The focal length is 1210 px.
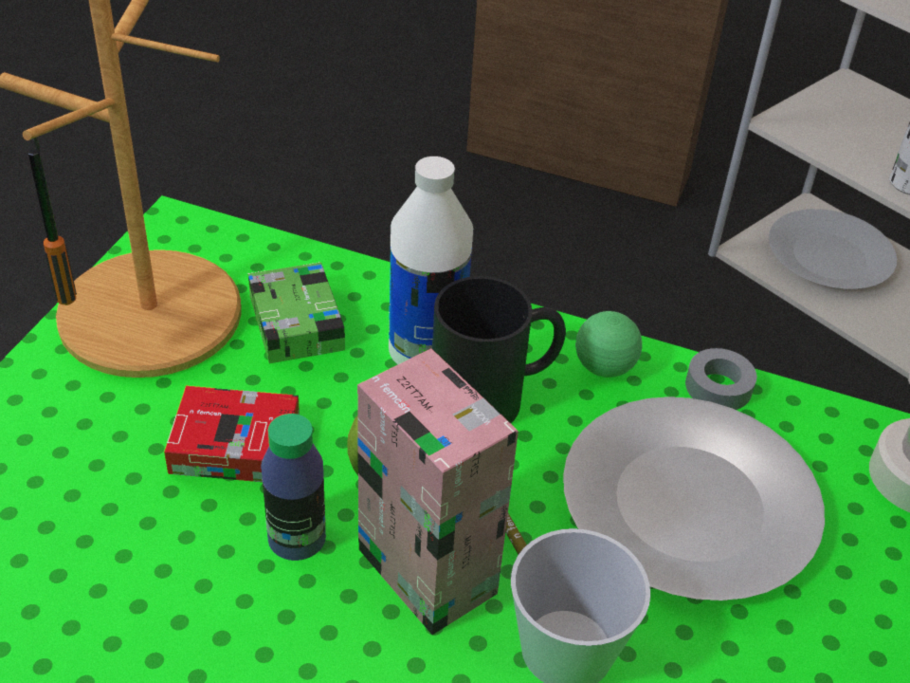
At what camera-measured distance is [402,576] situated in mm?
853

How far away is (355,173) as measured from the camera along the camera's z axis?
2318 mm

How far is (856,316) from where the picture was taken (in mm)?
2071

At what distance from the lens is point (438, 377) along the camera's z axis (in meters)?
0.790

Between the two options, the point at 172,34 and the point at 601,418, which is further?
the point at 172,34

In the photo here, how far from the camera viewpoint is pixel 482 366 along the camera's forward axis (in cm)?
94.0

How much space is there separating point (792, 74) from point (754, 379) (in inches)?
71.67

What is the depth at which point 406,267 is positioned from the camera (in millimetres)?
968

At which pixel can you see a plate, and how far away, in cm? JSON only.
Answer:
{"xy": [697, 496], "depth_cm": 95.2}

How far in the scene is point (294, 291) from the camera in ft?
3.499

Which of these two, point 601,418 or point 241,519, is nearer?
point 241,519

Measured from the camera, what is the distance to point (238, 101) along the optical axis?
2.479m

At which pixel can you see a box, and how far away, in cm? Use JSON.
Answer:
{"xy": [224, 432], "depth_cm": 94.5}

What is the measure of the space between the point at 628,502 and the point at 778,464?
129 mm

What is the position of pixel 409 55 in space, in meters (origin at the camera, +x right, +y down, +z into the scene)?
(-0.098, -0.624, 2.645)

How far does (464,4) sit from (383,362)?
76.86 inches

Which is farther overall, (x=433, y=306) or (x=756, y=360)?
(x=756, y=360)

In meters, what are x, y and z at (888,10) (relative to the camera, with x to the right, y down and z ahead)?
(0.619, -0.471, 1.729)

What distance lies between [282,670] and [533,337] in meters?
0.390
